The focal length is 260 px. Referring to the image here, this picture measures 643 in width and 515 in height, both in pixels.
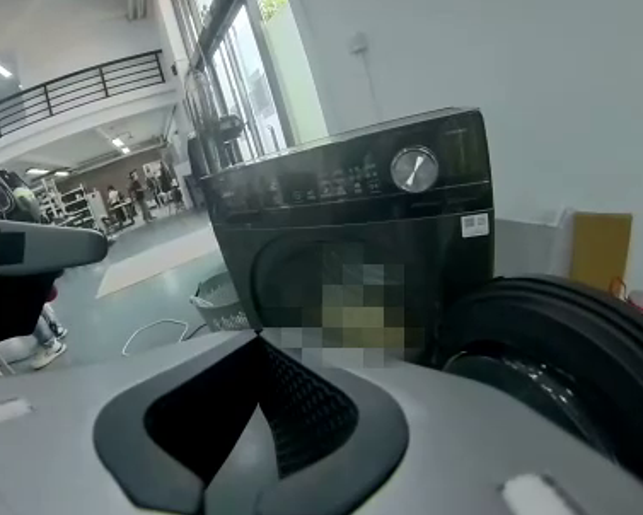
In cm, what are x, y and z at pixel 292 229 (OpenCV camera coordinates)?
(-5.4, -5.2, 48.2)

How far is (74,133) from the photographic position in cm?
266.3

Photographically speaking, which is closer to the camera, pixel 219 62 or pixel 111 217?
pixel 219 62

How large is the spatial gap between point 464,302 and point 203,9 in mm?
3958

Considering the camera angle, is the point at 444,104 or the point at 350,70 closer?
the point at 444,104

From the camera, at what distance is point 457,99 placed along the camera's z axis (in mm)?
807

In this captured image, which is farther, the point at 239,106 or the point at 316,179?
the point at 239,106

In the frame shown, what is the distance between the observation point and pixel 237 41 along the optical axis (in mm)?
2143

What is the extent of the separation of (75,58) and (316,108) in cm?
444.2

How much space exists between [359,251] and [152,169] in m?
5.031

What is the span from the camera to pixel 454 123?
30.3cm

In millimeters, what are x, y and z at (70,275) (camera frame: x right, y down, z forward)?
(-3321, 410, 2504)

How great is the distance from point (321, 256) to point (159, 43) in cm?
522.1

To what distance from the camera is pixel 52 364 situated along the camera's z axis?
1.066 meters

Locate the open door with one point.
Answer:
(596, 384)

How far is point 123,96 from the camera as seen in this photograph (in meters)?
2.894

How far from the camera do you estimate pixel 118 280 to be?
83.44 inches

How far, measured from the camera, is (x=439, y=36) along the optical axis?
708 millimetres
